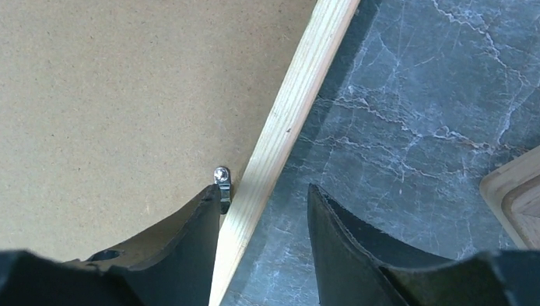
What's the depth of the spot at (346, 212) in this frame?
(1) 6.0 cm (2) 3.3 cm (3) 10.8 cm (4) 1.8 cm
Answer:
3
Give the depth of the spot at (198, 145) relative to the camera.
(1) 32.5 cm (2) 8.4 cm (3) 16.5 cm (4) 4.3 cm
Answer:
3
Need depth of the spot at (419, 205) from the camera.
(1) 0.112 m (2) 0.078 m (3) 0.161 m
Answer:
3
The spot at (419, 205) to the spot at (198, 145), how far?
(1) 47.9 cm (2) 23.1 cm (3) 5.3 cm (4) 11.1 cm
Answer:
4
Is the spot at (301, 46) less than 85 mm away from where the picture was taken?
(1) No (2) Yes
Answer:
1
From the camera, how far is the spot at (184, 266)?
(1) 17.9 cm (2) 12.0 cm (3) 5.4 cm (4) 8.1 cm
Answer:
4
